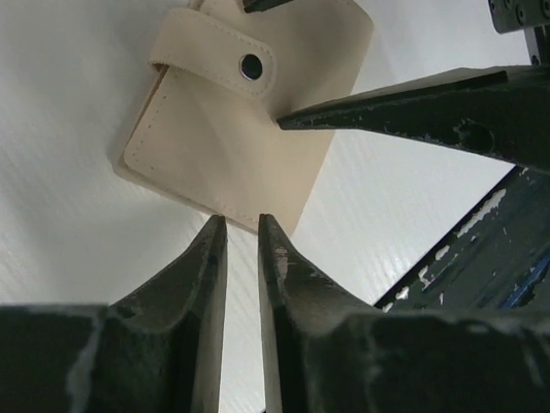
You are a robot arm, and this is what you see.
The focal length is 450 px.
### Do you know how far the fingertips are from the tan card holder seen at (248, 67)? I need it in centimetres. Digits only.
5.9

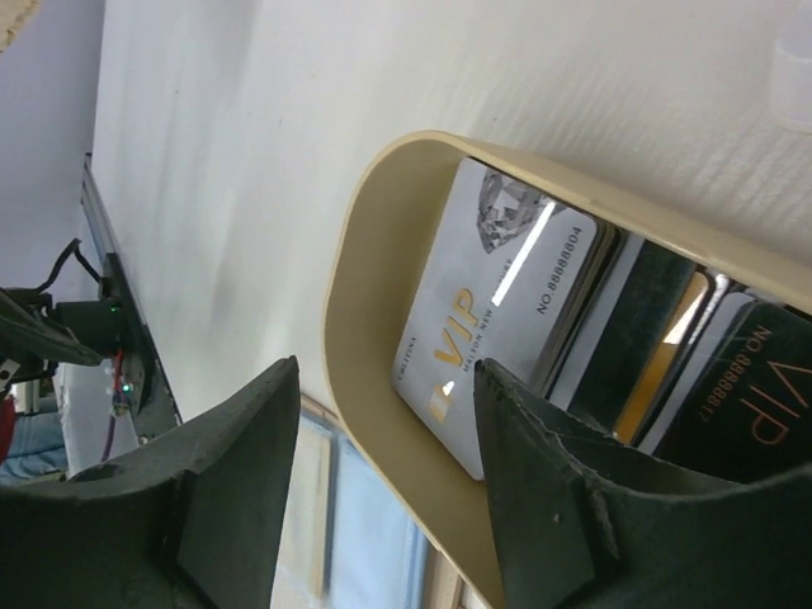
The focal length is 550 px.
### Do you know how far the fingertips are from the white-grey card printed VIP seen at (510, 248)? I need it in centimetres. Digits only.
4.9

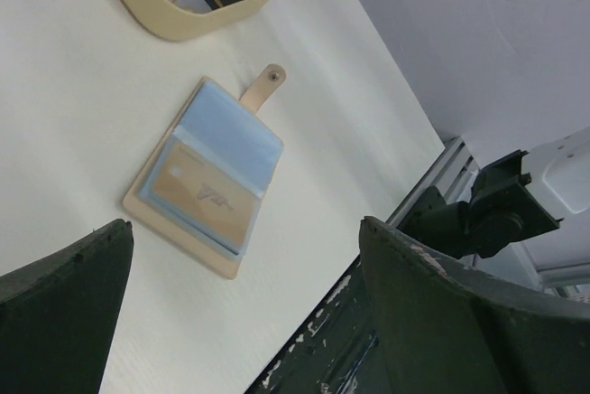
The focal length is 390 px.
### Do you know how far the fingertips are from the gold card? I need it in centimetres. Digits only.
16.0

